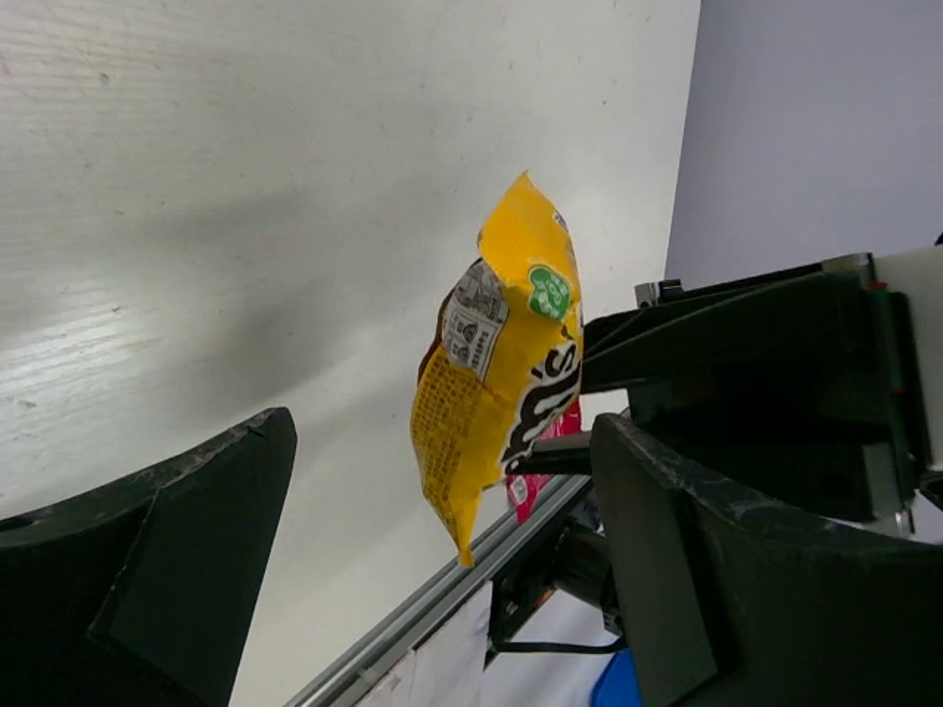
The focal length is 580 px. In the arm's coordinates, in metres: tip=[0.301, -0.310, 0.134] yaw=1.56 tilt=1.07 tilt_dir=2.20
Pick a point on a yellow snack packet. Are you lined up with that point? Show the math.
Yellow snack packet: at (498, 371)
Where the gripper would land, going straight down: (192, 347)
Gap right in the picture ~ 0.018 m
Gap up in the picture ~ 0.010 m, after correcting for the viewing angle (in raw pixels, the point is below the landing spot)
Picture right, in the arm's axes = (cos(yaw), sin(yaw)) = (cos(1.56), sin(1.56)) = (0.011, 1.000)
Picture up, in the arm's axes = (-sin(yaw), cos(yaw)) = (-1.000, 0.011)
Move = gap right * picture right + gap up * picture up = 0.018 * (0.011, 1.000) + 0.010 * (-1.000, 0.011) = (-0.010, 0.018) m
New position = tip + move = (0.301, -0.310) + (-0.010, 0.018) = (0.291, -0.292) m
Length of the move = sqrt((-0.010)**2 + 0.018**2) = 0.021 m
Lined up (within 0.02 m)? 0.021 >= 0.02, so no
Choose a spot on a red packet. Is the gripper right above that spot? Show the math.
Red packet: at (522, 486)
Where the gripper would land, going straight down: (192, 347)
Gap right in the picture ~ 0.247 m
Gap up in the picture ~ -0.181 m
Picture right, in the arm's axes = (cos(yaw), sin(yaw)) = (cos(1.56), sin(1.56)) = (0.011, 1.000)
Picture up, in the arm's axes = (-sin(yaw), cos(yaw)) = (-1.000, 0.011)
Move = gap right * picture right + gap up * picture up = 0.247 * (0.011, 1.000) + (-0.181) * (-1.000, 0.011) = (0.184, 0.245) m
New position = tip + move = (0.301, -0.310) + (0.184, 0.245) = (0.485, -0.065) m
Length of the move = sqrt(0.184**2 + 0.245**2) = 0.306 m
Lined up (within 0.02 m)? 0.306 >= 0.02, so no
